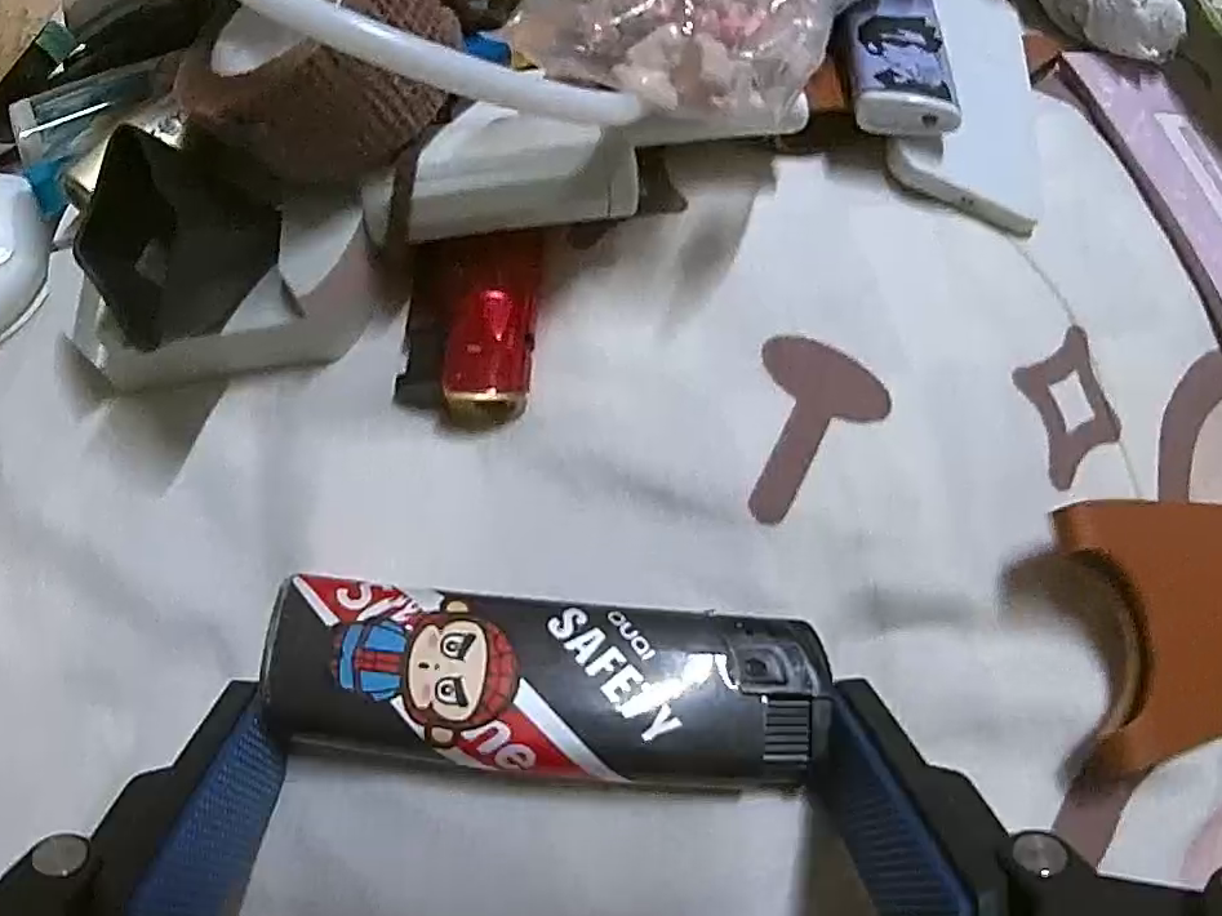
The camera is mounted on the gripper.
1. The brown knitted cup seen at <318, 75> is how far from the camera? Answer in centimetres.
9.9
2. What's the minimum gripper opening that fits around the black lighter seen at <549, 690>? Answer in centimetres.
2.5
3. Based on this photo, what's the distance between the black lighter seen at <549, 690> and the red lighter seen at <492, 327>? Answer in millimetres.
61
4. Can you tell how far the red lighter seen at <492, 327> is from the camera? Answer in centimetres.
13.0
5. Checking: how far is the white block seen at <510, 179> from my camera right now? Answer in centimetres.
12.0
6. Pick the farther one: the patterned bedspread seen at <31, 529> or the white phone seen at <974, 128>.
white phone
